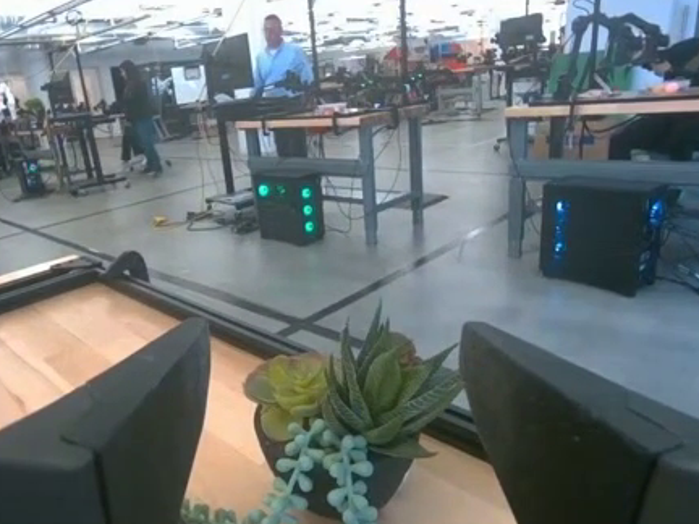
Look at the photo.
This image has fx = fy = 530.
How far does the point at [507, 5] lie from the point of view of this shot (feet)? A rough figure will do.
15

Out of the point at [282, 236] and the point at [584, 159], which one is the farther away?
point at [282, 236]

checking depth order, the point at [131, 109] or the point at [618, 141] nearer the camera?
point at [618, 141]

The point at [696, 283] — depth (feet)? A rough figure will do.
8

